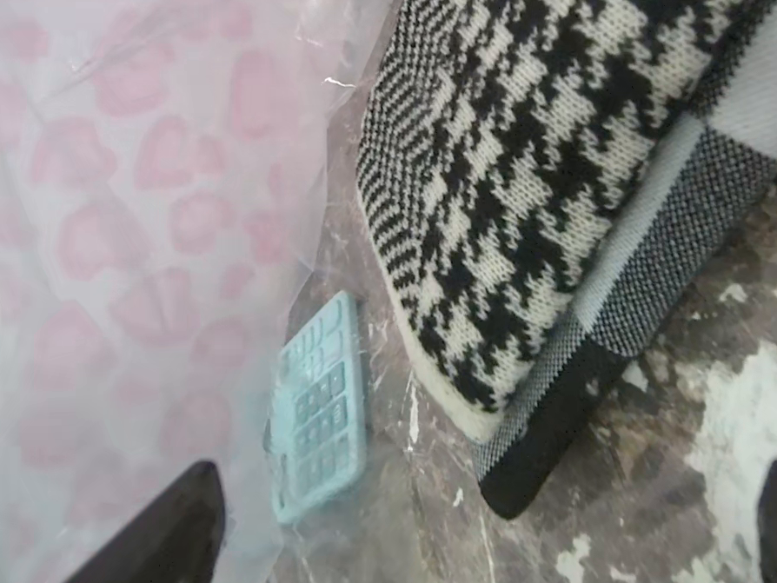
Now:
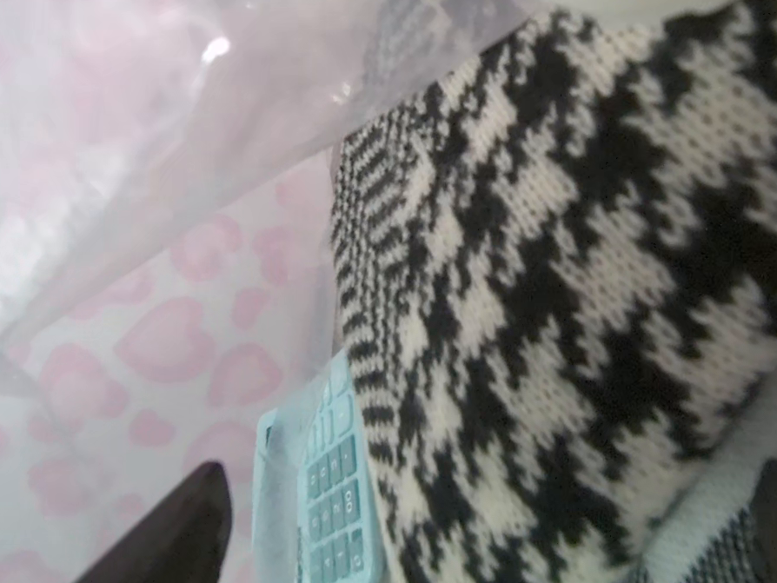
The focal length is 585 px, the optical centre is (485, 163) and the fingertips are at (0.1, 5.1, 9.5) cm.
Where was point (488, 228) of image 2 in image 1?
[494, 102]
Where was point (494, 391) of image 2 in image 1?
[494, 193]
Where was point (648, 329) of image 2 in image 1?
[582, 138]
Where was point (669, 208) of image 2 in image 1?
[593, 69]
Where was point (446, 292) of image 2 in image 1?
[462, 151]
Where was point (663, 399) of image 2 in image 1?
[588, 177]
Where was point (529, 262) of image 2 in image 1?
[518, 114]
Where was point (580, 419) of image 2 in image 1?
[543, 197]
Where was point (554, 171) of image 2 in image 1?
[534, 62]
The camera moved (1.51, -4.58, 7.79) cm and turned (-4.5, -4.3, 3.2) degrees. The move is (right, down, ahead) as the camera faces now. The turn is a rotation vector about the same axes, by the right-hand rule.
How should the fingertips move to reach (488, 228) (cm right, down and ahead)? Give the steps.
Match in image 1: (494, 102)
Lens distortion: small
Without the rotation = (494, 102) rotated by (4.5, 4.3, -3.2) degrees = (534, 53)
Parallax in y = 53 − 228 = -175 px
Pixels from centre = 53 − 163 = -110 px
Depth = (focal length × move down − pixels from centre × move ahead) ÷ parallax = (585 × (-4.58) − (-110) × 7.79) ÷ (-175) = (-2679.3 − (-856.9)) ÷ (-175) = -1822.4 ÷ (-175) = 10.4 cm
Right of the camera = (x − centre x) × depth ÷ focal length = (488 − 485) × 10.4 ÷ 585 = 0.1 cm
Down from the camera = (y − centre y) × depth ÷ focal length = (228 − 163) × 10.4 ÷ 585 = 1.2 cm
Offset = (right, down, depth) − fingertips = (0.1, 1.2, 10.4) − (0.1, 5.1, 9.5) = (0.0, -3.9, 0.9) cm
Between the fingers? no
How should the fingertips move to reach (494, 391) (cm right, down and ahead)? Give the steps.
Match in image 1: (494, 193)
Lens distortion: small
Without the rotation = (494, 193) rotated by (4.5, 4.3, -3.2) degrees = (538, 145)
Parallax in y = 145 − 391 = -246 px
Pixels from centre = 145 − 163 = -18 px
Depth = (focal length × move down − pixels from centre × move ahead) ÷ parallax = (585 × (-4.58) − (-18) × 7.79) ÷ (-246) = (-2679.3 − (-140.22)) ÷ (-246) = -2539.08 ÷ (-246) = 10.3 cm
Right of the camera ≈ 0.2 cm
Down from the camera ≈ 3.7 cm
Offset = (right, down, depth) − fingertips = (0.2, 3.7, 10.3) − (0.1, 5.1, 9.5) = (0.1, -1.4, 0.8) cm
Between the fingers? maybe
